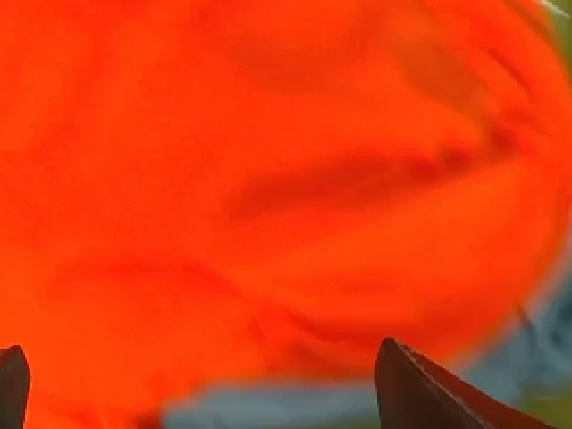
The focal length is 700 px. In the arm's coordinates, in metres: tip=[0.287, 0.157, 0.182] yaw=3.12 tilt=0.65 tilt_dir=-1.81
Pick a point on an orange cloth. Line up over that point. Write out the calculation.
Orange cloth: pixel (168, 118)
Going straight down, the gripper lands at: (168, 297)
Offset right in the image ≈ 0.001 m
Offset up in the image ≈ 0.050 m
Image right, in the arm's axes = (cos(yaw), sin(yaw)) = (cos(3.12), sin(3.12)) = (-1.000, 0.022)
Image up, in the arm's axes = (-sin(yaw), cos(yaw)) = (-0.022, -1.000)
Move = offset right * image right + offset up * image up = 0.001 * (-1.000, 0.022) + 0.050 * (-0.022, -1.000) = (-0.002, -0.050) m
Goal = tip + move = (0.287, 0.157) + (-0.002, -0.050) = (0.285, 0.107) m
Length of the move = sqrt((-0.002)^2 + (-0.050)^2) = 0.050 m
Already lined up (within 0.02 m)? 0.050 >= 0.02, so no
